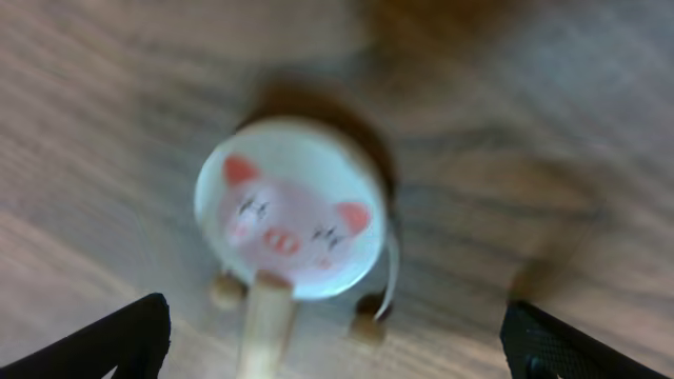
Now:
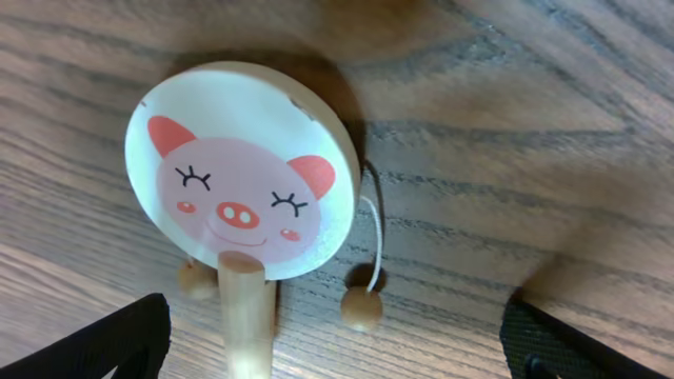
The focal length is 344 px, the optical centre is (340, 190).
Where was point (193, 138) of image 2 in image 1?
[259, 176]
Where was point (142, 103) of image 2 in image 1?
[226, 143]
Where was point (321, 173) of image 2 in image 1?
[359, 216]
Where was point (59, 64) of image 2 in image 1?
[154, 100]
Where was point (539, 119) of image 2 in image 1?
[535, 196]
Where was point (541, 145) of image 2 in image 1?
[534, 216]
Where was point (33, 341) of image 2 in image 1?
[41, 331]
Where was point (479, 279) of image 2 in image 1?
[472, 320]
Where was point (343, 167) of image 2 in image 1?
[378, 214]
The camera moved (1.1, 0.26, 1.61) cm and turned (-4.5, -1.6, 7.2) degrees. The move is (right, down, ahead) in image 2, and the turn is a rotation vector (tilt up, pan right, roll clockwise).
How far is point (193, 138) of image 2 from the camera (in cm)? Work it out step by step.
Same point in image 1: (259, 176)
Lens distortion: small
With the camera's turn undone = (259, 176) rotated by (4.5, 1.6, -7.2) degrees = (266, 159)
Disparity in x = 266 − 193 = 73 px
Pixels from centre = 266 − 340 = -74 px
Depth = (focal length × move right − pixels from centre × move ahead) ÷ disparity = (344 × 1.1 − (-74) × 1.61) ÷ 73 = (378.4 − (-119.14)) ÷ 73 = 497.54 ÷ 73 = 6.8 cm
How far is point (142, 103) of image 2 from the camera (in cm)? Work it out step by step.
Same point in image 1: (226, 143)
Lens distortion: small
With the camera's turn undone = (226, 143) rotated by (4.5, 1.6, -7.2) degrees = (229, 130)
Disparity in x = 229 − 142 = 87 px
Pixels from centre = 229 − 340 = -111 px
Depth = (focal length × move right − pixels from centre × move ahead) ÷ disparity = (344 × 1.1 − (-111) × 1.61) ÷ 87 = (378.4 − (-178.71)) ÷ 87 = 557.11 ÷ 87 = 6.4 cm
